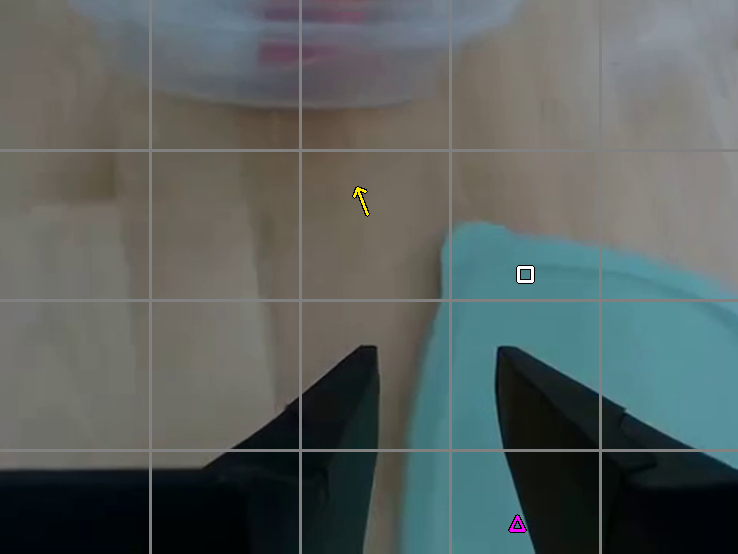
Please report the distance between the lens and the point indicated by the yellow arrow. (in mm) 200
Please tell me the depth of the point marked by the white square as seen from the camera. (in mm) 202
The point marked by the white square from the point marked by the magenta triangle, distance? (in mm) 95
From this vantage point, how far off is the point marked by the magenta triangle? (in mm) 179
